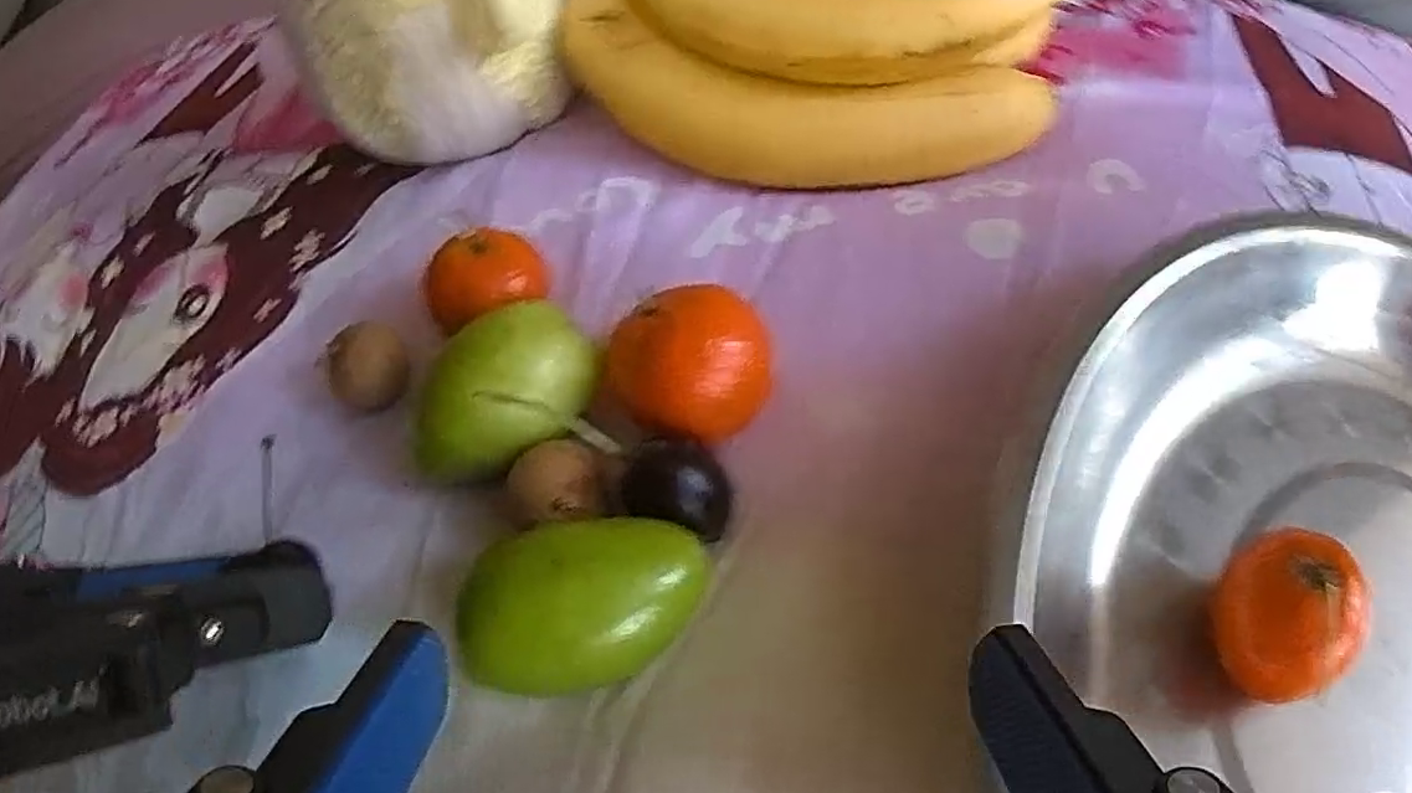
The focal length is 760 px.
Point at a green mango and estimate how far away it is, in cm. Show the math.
Pixel: (574, 606)
Edge pixels: (457, 616), (699, 598)
Size in the image = √((699 - 457)² + (616 - 598)²) = 243 px
Physical size ≈ 5.1 cm
Distance from the camera = focal length × physical size / size in the image = 760 × 5.1 / 243 = 16.0 cm
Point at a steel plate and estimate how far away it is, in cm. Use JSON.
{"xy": [1298, 370], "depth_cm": 16.7}
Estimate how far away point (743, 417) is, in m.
0.18
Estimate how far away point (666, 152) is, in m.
0.24
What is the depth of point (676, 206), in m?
0.24
